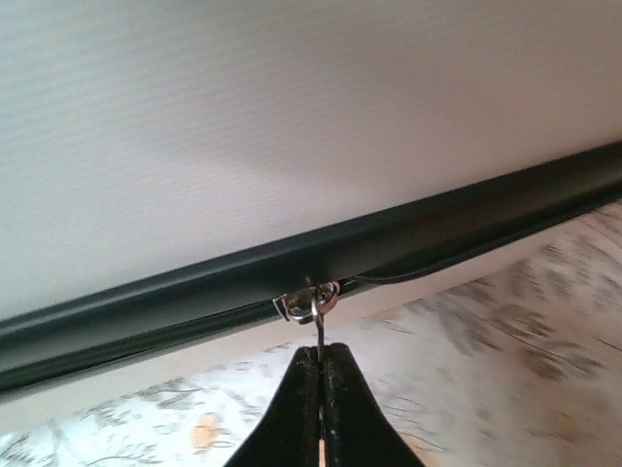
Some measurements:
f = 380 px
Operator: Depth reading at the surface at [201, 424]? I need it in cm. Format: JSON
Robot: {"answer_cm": 18.5}
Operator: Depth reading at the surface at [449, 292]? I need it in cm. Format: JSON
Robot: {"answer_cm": 18.6}
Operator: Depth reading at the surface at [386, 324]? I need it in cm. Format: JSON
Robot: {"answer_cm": 18.6}
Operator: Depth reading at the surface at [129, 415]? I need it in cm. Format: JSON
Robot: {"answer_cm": 19.4}
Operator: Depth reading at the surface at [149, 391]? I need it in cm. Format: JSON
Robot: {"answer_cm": 19.7}
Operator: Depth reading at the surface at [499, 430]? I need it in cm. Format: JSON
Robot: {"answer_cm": 15.8}
